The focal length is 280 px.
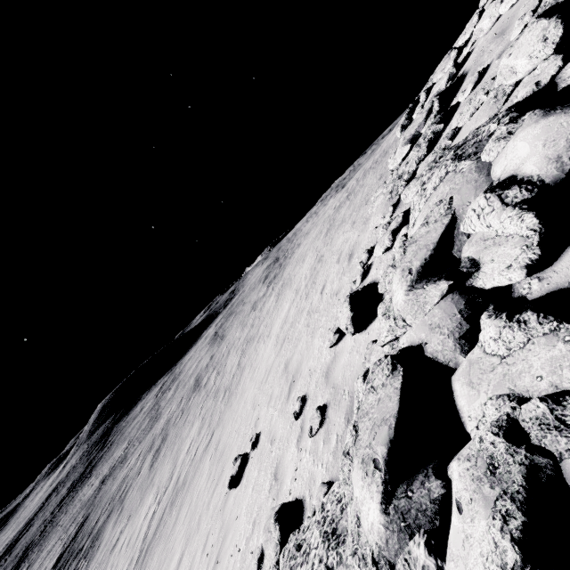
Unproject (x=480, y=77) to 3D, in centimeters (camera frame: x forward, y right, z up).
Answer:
(598, 410, 436)

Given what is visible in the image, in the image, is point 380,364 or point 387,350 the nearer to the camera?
point 380,364

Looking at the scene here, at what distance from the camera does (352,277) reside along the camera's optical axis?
760cm

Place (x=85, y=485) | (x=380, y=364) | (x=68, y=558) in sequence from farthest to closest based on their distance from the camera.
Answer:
(x=85, y=485)
(x=68, y=558)
(x=380, y=364)

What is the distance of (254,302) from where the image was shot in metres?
39.2

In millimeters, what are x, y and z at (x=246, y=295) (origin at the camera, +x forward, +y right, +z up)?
(55906, -7600, -2009)

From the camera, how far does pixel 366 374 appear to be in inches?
142

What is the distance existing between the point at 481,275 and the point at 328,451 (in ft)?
10.3

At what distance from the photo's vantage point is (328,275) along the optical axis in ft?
35.9

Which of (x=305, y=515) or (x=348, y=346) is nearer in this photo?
(x=305, y=515)

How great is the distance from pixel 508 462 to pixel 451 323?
1.25m

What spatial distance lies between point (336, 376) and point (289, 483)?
77.6 inches

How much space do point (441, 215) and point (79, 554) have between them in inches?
1714

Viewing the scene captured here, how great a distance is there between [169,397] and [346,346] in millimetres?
46776

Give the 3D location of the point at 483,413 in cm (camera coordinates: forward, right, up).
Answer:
(186, 129, -84)

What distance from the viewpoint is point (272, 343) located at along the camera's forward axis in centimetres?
1522

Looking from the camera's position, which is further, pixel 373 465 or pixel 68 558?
pixel 68 558

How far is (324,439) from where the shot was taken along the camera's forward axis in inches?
173

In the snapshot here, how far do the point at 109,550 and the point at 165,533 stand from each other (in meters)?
14.3

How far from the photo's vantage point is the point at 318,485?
393cm

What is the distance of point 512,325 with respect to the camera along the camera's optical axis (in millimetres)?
1905

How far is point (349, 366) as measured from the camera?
484 centimetres

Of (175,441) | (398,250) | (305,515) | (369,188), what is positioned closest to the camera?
(305,515)
